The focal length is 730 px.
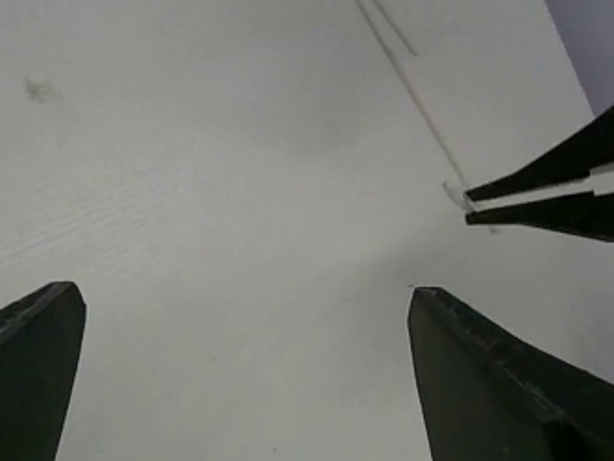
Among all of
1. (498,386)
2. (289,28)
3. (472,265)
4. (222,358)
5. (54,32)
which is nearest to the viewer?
(498,386)

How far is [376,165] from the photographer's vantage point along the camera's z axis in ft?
1.808

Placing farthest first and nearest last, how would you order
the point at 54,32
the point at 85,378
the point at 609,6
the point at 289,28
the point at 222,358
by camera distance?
the point at 609,6, the point at 289,28, the point at 222,358, the point at 54,32, the point at 85,378

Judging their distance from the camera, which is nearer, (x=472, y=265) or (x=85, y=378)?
(x=85, y=378)

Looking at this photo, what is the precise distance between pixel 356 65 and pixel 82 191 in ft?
0.859

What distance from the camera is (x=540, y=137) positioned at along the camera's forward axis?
0.729 meters

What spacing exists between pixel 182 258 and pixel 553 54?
1.794 feet

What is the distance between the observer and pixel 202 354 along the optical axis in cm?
41.2

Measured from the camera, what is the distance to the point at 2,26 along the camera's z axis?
1.220 ft

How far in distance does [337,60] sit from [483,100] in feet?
0.621

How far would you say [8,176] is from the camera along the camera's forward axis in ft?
1.172

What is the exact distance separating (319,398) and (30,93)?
253mm

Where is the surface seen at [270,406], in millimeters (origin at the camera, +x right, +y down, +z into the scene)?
(-22, 106, 436)

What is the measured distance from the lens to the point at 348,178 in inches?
20.74

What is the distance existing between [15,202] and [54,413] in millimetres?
251

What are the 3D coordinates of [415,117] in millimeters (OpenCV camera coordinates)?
(88, -93, 597)

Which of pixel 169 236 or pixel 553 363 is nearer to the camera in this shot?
pixel 553 363

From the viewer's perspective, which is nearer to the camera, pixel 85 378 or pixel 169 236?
pixel 85 378

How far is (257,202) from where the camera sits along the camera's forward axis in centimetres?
46.4

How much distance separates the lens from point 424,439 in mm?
520

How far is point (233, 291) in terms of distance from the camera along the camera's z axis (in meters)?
0.436

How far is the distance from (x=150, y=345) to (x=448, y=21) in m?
0.429

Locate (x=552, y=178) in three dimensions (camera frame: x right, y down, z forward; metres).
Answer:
(0.112, -0.024, 0.337)
